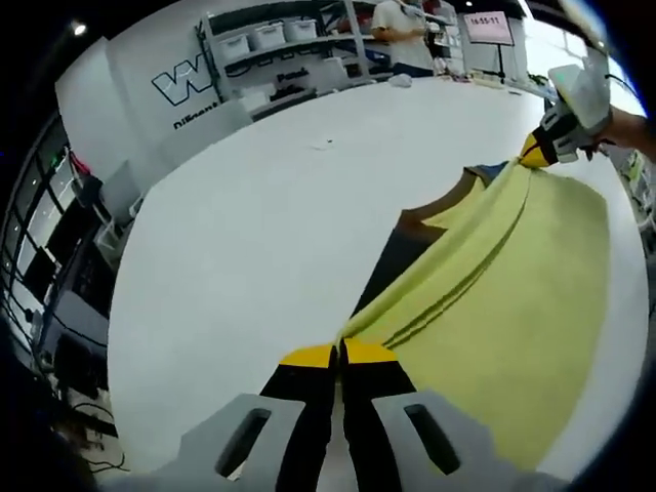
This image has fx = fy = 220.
Q1. closest to cam between the white table @ (256, 236) and the yellow garment @ (514, 308)?
A1. the yellow garment

Q2. How far apart, point to point, are the white table @ (256, 236) and the yellow garment @ (514, 308)?
A2. about 23.9 centimeters

Q3. What's the distance from my viewpoint to the surface at (341, 92)?
A3. about 82.2 centimeters

Q4. which is deeper the surface at (323, 154) or the surface at (256, 371)
A4. the surface at (323, 154)

Q5. Does the surface at (503, 235) or the surface at (294, 233) sit farther from the camera?
A5. the surface at (294, 233)

Q6. I need to know if the surface at (267, 368) is closer than 5 centimeters to the camera. (Y/N)
A6. N

Q7. Looking at this photo, what's the depth of the surface at (206, 154)?
A7. about 61.1 centimeters

